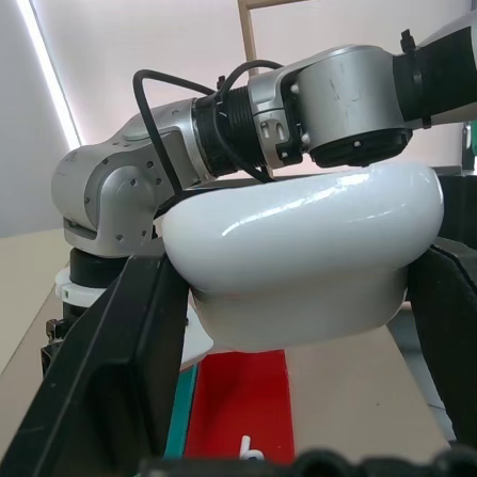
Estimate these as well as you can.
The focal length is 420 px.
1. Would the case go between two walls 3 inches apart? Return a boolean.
True
